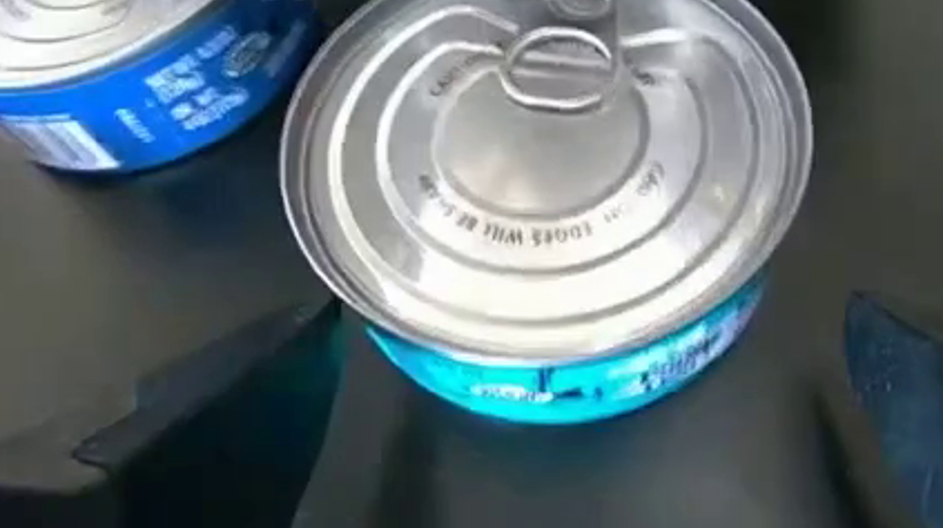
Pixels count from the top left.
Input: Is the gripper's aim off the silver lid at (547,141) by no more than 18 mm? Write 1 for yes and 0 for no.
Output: 0
